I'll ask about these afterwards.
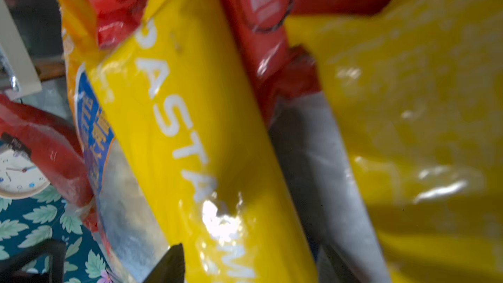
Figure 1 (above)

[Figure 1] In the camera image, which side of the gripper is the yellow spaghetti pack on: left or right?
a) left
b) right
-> a
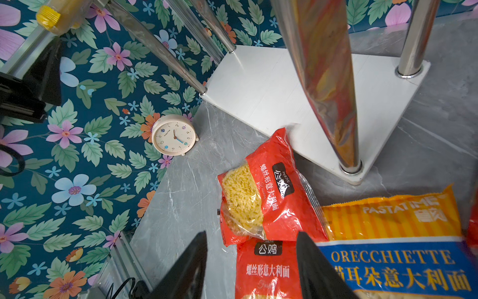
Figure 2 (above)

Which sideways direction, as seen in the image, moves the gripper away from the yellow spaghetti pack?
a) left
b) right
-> a
